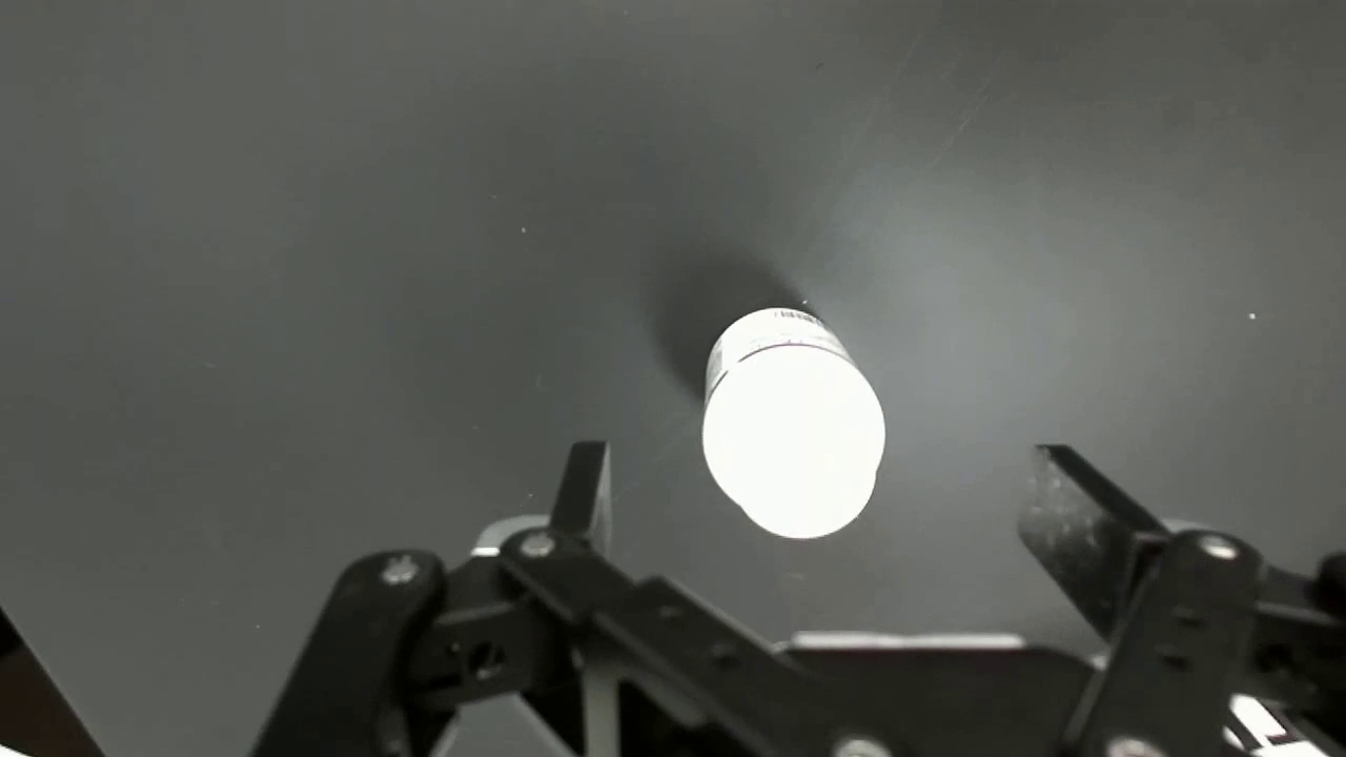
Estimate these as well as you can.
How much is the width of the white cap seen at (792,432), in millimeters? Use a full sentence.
The real width of the white cap seen at (792,432) is roughly 48 millimeters.
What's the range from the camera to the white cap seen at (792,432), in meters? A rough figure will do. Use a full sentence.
From the viewpoint of this photo, the white cap seen at (792,432) is 0.21 meters away.
